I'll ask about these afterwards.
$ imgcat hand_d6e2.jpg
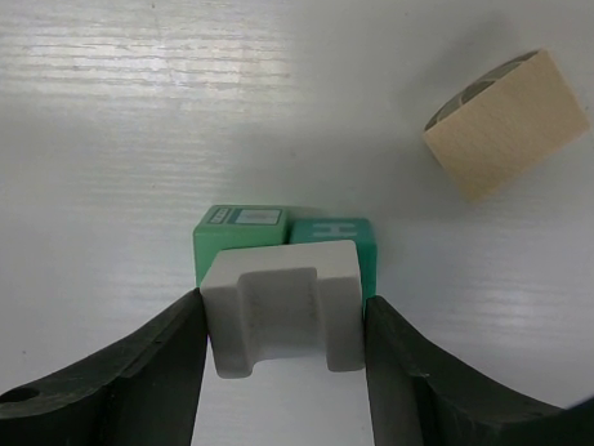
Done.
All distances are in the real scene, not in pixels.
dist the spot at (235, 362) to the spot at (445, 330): 10 cm
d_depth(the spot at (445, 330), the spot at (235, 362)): 7 cm
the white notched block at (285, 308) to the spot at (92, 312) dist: 11 cm
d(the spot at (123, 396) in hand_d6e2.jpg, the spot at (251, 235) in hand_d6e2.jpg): 9 cm
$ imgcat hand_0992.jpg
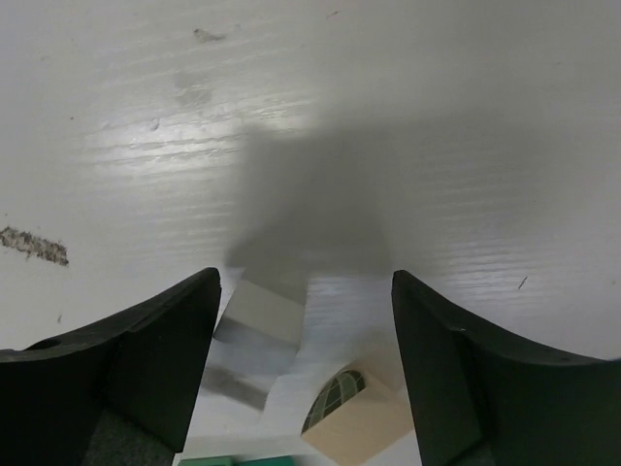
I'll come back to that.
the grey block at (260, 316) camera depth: 15 cm
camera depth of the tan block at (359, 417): 15 cm
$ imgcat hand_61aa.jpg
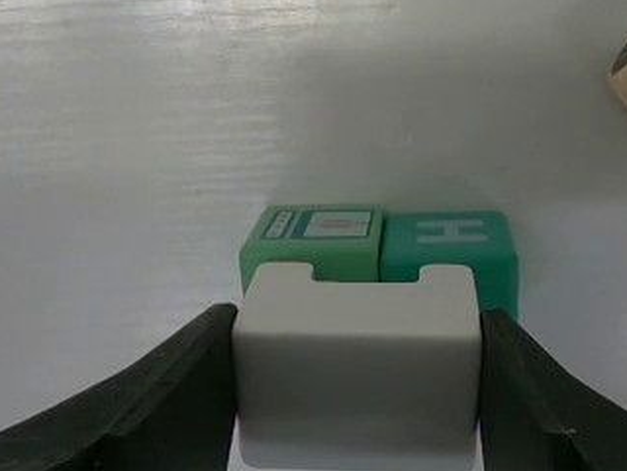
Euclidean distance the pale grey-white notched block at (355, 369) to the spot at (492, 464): 3 cm
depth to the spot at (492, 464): 12 cm
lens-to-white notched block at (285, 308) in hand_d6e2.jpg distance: 14 cm
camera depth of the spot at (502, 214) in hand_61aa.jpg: 18 cm
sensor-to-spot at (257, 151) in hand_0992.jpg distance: 14 cm
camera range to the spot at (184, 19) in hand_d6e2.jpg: 17 cm
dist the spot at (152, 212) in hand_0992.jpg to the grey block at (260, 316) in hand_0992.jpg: 6 cm
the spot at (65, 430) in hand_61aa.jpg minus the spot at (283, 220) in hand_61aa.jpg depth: -9 cm
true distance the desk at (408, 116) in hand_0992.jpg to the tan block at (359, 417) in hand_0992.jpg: 12 cm
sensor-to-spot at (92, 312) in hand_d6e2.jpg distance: 21 cm
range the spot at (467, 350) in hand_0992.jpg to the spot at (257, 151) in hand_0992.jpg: 10 cm
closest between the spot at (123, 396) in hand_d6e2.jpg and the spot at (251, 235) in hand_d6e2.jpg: The spot at (123, 396) in hand_d6e2.jpg
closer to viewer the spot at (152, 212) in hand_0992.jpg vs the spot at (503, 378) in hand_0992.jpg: The spot at (503, 378) in hand_0992.jpg
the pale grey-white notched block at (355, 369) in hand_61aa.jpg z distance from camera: 13 cm
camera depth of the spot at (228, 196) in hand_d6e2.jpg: 19 cm
